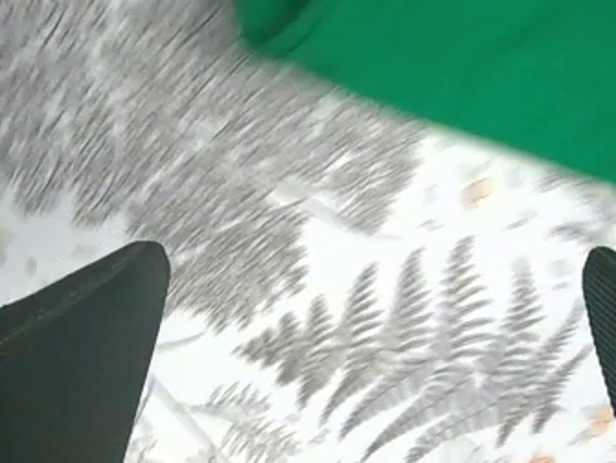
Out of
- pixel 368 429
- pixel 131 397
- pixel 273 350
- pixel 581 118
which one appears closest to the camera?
pixel 131 397

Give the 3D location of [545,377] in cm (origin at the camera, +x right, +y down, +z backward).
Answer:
(10.2, 6.3, -30.7)

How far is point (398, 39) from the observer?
0.20 meters

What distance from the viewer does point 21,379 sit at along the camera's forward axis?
9.8cm

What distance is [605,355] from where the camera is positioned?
0.13m

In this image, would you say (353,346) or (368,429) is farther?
(368,429)

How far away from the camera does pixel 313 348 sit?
0.848ft

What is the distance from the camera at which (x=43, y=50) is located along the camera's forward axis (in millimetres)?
185

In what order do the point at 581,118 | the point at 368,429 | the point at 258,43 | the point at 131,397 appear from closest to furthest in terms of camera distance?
the point at 131,397 → the point at 258,43 → the point at 581,118 → the point at 368,429

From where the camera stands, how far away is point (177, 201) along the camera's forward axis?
21.6cm

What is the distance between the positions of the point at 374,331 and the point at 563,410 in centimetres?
11.7

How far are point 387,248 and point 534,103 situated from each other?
2.73 inches

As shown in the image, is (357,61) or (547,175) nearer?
(357,61)

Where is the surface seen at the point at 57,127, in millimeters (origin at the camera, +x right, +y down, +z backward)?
(-66, -28, -196)

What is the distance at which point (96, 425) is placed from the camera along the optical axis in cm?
12.3

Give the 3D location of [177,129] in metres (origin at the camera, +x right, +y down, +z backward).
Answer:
(-0.036, -0.029, -0.206)

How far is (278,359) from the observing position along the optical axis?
25.6 centimetres

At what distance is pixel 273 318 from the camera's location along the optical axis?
247mm

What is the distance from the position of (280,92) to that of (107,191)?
0.06 m

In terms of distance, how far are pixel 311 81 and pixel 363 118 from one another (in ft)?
0.07

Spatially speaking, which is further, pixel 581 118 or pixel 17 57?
pixel 581 118

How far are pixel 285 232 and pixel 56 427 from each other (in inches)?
5.15

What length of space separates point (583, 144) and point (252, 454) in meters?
0.16
